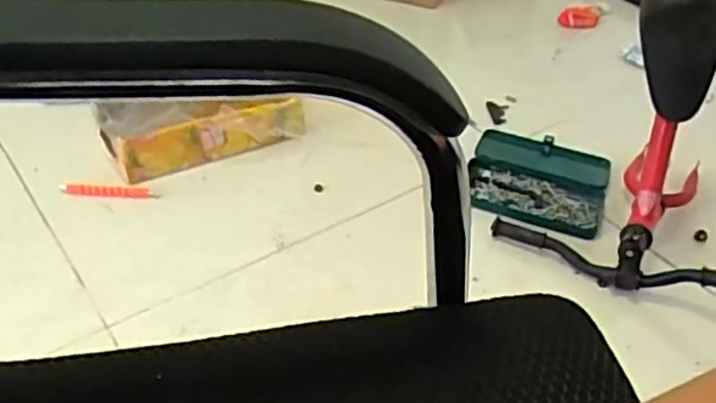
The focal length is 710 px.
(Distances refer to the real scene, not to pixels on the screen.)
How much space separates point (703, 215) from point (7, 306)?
3.815ft

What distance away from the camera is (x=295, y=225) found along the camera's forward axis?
1.18 meters

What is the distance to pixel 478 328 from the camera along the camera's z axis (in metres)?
0.44

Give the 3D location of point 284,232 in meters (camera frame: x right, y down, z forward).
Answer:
(-0.120, 0.050, 1.151)

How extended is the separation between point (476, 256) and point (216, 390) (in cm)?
76.8

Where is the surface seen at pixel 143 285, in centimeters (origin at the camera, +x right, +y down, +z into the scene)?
(-32.2, 12.7, 106.4)

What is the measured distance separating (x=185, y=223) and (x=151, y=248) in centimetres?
7.0

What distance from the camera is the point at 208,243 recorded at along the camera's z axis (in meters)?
1.15

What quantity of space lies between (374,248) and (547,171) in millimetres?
369

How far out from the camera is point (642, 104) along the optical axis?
1429 mm

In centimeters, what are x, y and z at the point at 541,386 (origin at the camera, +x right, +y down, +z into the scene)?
(10.6, 10.6, 40.6)

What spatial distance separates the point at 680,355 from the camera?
0.99 meters

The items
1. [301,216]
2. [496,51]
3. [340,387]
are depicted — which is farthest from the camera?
[496,51]

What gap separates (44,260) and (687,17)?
0.98 metres

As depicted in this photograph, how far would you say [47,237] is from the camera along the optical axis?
1138 mm

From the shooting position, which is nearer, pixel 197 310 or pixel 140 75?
pixel 140 75

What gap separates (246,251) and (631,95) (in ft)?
2.90

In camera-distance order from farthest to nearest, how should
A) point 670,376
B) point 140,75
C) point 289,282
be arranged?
1. point 289,282
2. point 670,376
3. point 140,75

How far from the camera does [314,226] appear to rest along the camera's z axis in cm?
118.6

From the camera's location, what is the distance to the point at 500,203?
1221mm

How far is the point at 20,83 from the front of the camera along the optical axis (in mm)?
309

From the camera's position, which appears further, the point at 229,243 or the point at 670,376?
the point at 229,243

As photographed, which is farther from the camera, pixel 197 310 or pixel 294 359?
pixel 197 310
